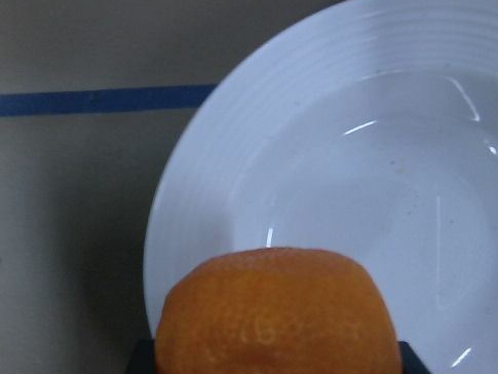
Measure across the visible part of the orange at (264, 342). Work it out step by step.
Real span ≈ 6.8 cm
Edge pixels: (155, 342), (396, 342)
Span in the image = 396 − 155 = 241 px
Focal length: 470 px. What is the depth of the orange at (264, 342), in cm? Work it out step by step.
Depth = focal length × real span ÷ span in the image = 470 × 6.8 ÷ 241 = 13.3 cm
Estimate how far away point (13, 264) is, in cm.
21.2
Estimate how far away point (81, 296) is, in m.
0.22
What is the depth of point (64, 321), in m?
0.22
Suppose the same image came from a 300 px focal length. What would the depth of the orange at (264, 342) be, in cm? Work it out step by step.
Depth = focal length × real span ÷ span in the image = 300 × 6.8 ÷ 241 = 8.5 cm
